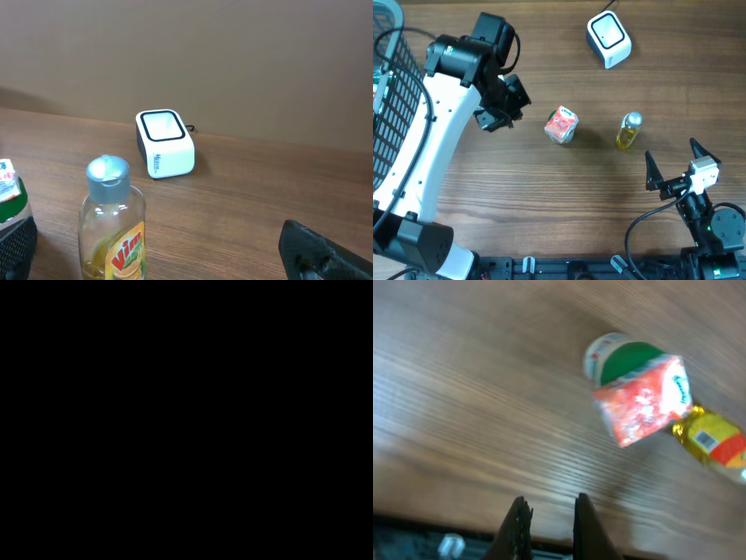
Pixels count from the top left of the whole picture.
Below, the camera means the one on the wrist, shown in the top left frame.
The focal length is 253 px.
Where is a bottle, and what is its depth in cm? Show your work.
Pixel: (113, 229)
Endpoints: (79, 217), (144, 217)
Apparent size = 144 - 79 = 65 px
Real size ≈ 5.1 cm
Distance = focal length * real size / apparent size = 253 * 5.1 / 65 = 19.9 cm
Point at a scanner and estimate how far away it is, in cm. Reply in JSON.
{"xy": [164, 144], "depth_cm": 44.2}
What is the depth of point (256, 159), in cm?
51.9
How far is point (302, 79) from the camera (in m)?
0.522
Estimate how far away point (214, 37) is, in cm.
53.3
